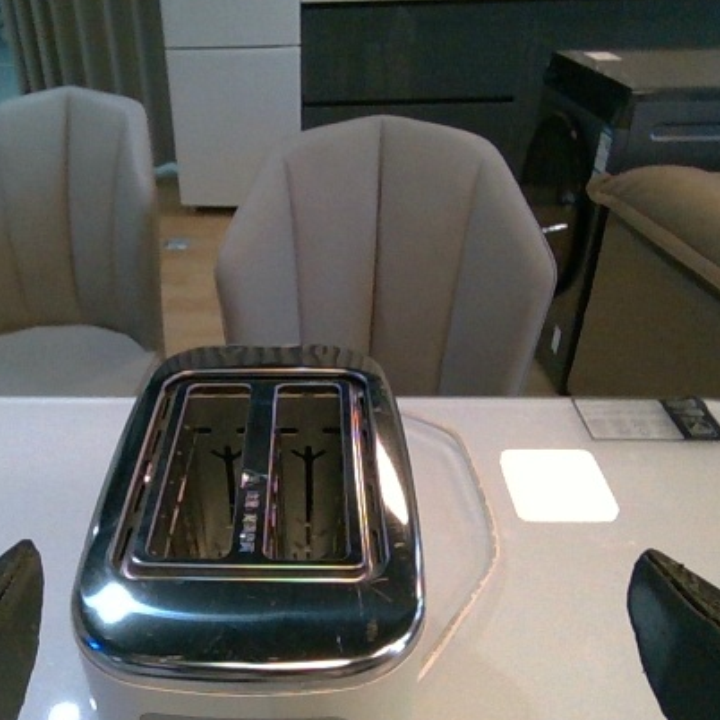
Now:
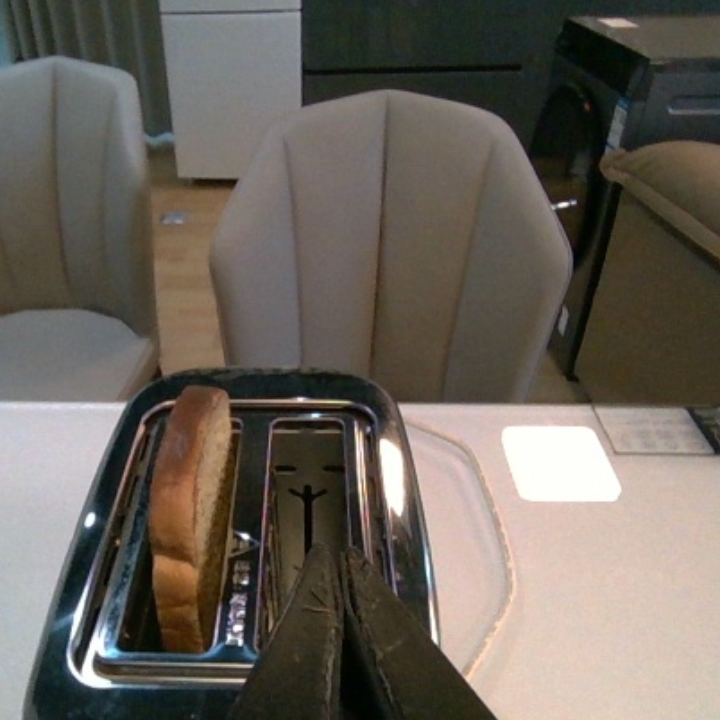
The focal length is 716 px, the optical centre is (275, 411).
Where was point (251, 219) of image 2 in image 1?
[254, 234]
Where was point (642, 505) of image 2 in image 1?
[616, 485]
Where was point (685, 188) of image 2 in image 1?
[666, 208]
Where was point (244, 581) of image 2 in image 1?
[254, 505]
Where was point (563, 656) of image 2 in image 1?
[541, 612]
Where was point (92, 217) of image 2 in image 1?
[102, 237]
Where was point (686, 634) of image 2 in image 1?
hidden
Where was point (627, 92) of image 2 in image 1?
[612, 120]
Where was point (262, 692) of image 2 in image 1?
on the gripper
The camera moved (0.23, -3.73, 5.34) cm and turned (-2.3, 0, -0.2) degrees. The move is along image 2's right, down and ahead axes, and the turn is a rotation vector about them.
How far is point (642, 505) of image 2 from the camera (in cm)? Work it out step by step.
Same point in image 1: (616, 485)
Lens distortion: small
Without the rotation = (616, 485) rotated by (2.3, 0, 0.2) degrees = (615, 457)
Shift in y = 457 - 505 = -48 px
Pixels from centre = 457 - 411 = 46 px
Depth = (focal length * move down - pixels from centre * move ahead) / shift = (716 * (-3.73) - 46 * 5.34) / (-48) = (-2670.68 - 245.64) / (-48) = -2916.32 / (-48) = 60.8 cm
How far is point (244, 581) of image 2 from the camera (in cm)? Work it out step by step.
Same point in image 1: (254, 505)
Lens distortion: small
Without the rotation = (254, 505) rotated by (2.3, 0, 0.2) degrees = (254, 476)
Shift in y = 476 - 581 = -105 px
Pixels from centre = 476 - 411 = 65 px
Depth = (focal length * move down - pixels from centre * move ahead) / shift = (716 * (-3.73) - 65 * 5.34) / (-105) = (-2670.68 - 347.1) / (-105) = -3017.78 / (-105) = 28.7 cm
